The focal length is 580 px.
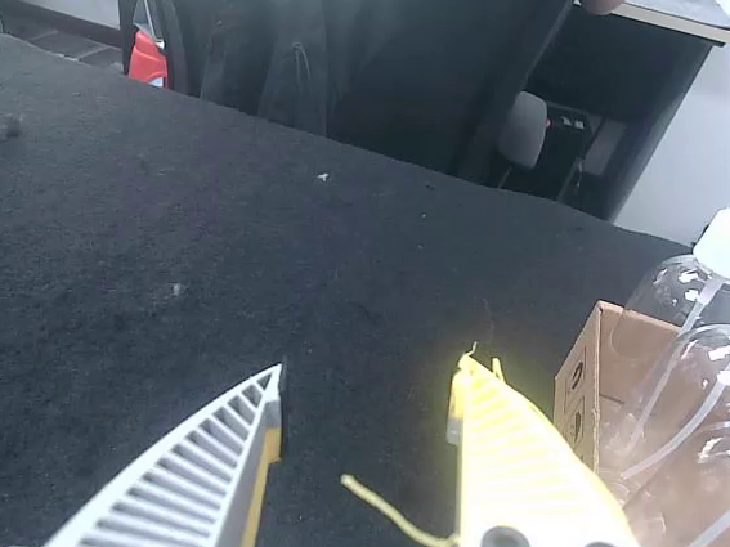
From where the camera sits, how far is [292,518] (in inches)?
9.99

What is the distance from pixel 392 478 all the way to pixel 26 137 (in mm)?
375

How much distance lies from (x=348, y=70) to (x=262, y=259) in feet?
1.133

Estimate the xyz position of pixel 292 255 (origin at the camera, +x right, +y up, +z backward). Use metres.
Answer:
(-0.048, 0.012, -0.391)

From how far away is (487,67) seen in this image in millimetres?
633

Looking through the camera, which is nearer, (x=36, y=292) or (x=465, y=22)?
(x=36, y=292)

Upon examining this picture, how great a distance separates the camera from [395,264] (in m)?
0.402

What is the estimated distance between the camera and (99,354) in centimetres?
30.1

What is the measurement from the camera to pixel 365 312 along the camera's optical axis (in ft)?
1.186

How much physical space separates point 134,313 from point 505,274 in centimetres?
24.7

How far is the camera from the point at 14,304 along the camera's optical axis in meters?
0.316

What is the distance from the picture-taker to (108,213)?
1.281 feet

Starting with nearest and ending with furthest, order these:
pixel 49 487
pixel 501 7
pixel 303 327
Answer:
pixel 49 487, pixel 303 327, pixel 501 7

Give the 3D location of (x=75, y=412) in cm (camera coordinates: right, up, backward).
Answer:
(-13.7, -6.6, -27.5)

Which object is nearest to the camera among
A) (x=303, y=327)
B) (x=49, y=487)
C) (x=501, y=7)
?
(x=49, y=487)

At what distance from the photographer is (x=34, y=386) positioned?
28.1 centimetres

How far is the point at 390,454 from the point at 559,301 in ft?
0.595

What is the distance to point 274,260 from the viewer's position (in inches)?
15.13

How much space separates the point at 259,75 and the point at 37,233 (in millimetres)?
386

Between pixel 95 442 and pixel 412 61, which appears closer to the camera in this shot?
pixel 95 442

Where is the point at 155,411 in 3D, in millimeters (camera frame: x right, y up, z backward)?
(-102, -67, -282)

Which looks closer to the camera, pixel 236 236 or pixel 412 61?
pixel 236 236
